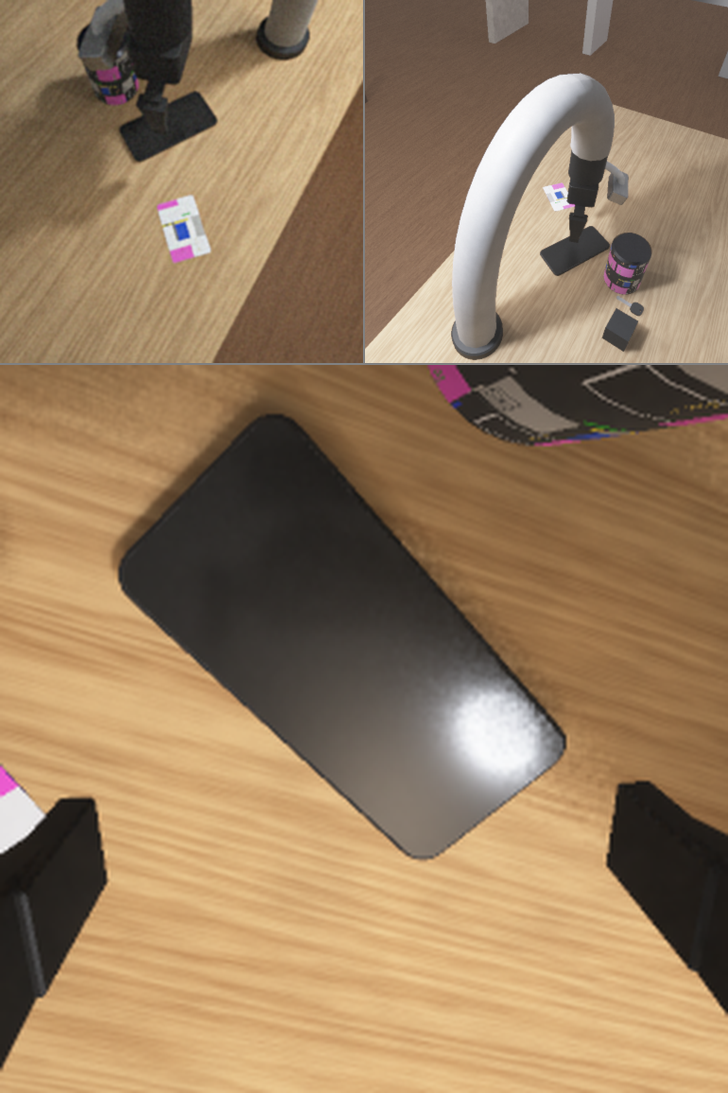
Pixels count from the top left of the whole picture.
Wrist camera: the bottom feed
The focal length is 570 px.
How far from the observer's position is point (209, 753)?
19.4cm

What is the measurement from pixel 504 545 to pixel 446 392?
0.048m

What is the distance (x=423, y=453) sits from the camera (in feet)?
0.529

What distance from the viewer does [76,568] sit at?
0.165 m

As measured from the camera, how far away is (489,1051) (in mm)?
265

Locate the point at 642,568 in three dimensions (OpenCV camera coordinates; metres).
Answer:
(0.089, -0.052, 0.182)

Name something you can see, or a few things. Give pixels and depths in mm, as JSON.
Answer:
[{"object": "phone", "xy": [339, 640], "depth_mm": 174}]

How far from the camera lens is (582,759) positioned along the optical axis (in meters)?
0.209

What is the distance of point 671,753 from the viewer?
212 mm

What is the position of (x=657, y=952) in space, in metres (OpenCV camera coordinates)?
(0.121, 0.091, 0.250)

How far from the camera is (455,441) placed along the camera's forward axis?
0.161 m

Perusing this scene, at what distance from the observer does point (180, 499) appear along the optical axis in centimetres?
15.3

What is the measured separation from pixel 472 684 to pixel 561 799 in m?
0.063
